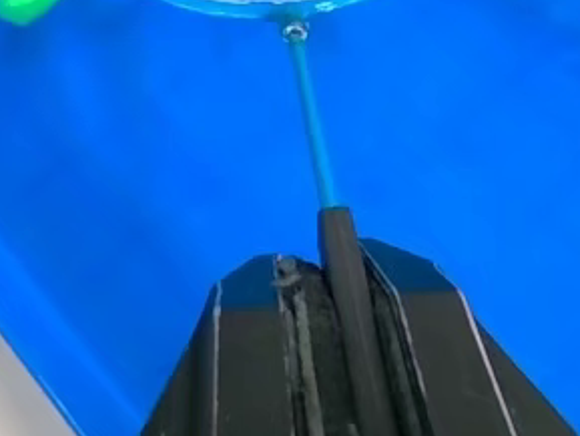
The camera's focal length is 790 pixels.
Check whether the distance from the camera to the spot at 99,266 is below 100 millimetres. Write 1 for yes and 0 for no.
0

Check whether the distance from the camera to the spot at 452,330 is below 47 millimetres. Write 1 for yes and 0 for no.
0

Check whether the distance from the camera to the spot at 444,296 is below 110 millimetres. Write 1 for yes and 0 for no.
1

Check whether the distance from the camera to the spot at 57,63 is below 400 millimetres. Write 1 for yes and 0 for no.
1

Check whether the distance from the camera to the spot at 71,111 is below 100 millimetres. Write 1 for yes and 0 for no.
0

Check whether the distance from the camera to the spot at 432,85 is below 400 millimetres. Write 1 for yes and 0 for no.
1

